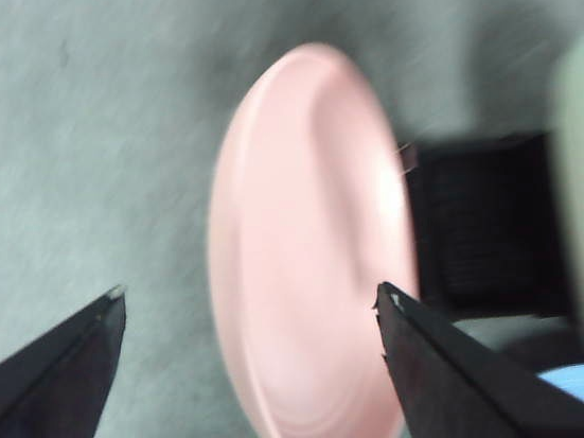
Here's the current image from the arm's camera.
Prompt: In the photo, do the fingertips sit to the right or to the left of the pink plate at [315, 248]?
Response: left

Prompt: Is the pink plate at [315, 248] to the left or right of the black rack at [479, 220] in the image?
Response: left

